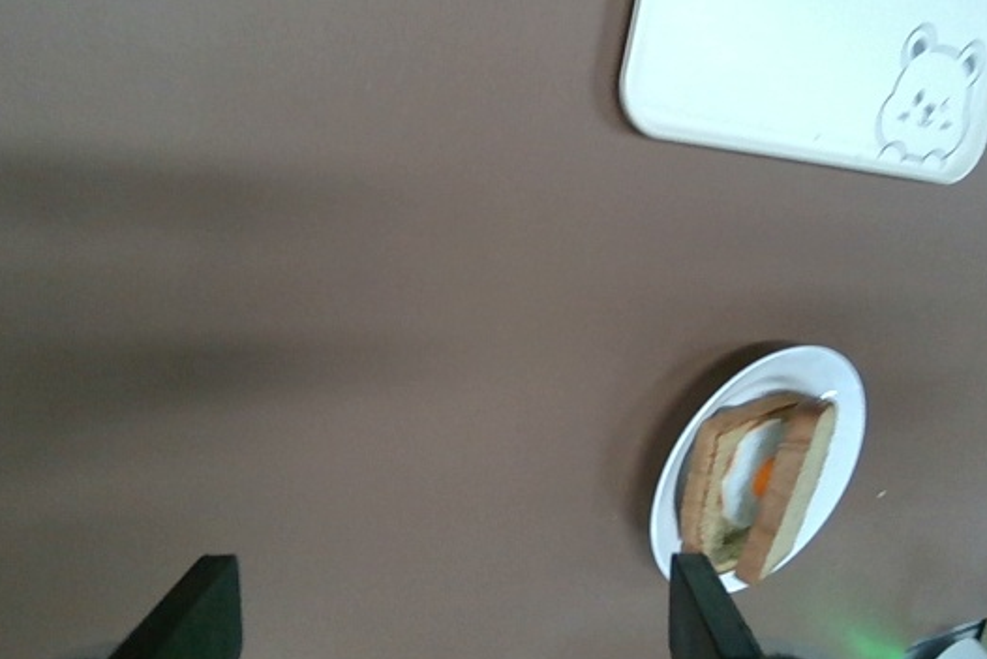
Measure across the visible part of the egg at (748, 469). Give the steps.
True size ≈ 8.3 cm
Opposite edges: (730, 522), (766, 421)
Size in pixels = sqrt((766 - 730)^2 + (522 - 421)^2) = 107 px
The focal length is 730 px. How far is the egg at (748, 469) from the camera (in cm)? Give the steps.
Distance from the camera = focal length * true size / size in pixels = 730 * 8.3 / 107 = 56.6 cm
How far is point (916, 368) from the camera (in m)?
0.69
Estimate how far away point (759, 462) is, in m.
0.55
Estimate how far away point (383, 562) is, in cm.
46.1
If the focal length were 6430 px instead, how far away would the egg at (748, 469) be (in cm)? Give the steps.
Distance from the camera = focal length * true size / size in pixels = 6430 * 8.3 / 107 = 498.8 cm
